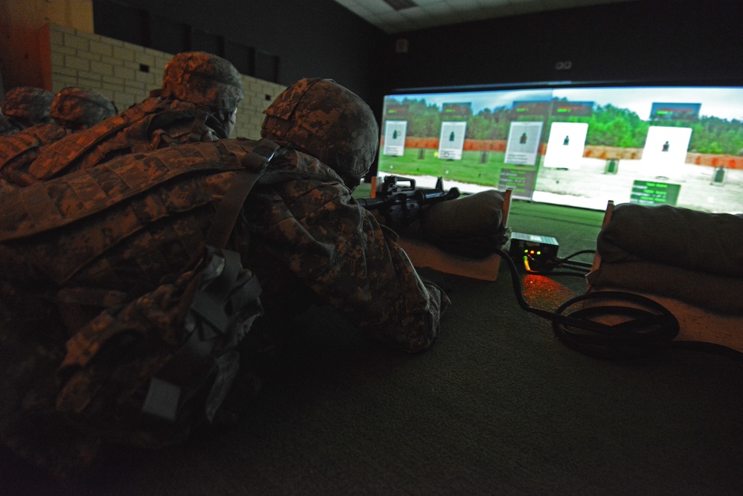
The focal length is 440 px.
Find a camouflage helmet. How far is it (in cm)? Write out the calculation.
Location: (326, 125)
Endpoints: (277, 97), (375, 155)
Span in pixels = sqrt((375 - 277)**2 + (155 - 97)**2) = 114 px
True span ~ 26.7 cm
Depth = focal length * true span / span in pixels = 440 * 26.7 / 114 = 103.1 cm
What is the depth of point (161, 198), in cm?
73.3
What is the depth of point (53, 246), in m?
0.69
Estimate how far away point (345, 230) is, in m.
0.87
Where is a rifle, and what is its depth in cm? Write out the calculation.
Location: (405, 201)
Endpoints: (362, 206), (459, 192)
Span in pixels = sqrt((459 - 362)**2 + (206 - 192)**2) = 98 px
True span ~ 35.0 cm
Depth = focal length * true span / span in pixels = 440 * 35.0 / 98 = 157.1 cm
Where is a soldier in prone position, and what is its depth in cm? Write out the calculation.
Location: (156, 117)
Endpoints: (31, 175), (241, 77)
Span in pixels = sqrt((241 - 31)**2 + (175 - 77)**2) = 232 px
True span ~ 75.3 cm
Depth = focal length * true span / span in pixels = 440 * 75.3 / 232 = 142.8 cm
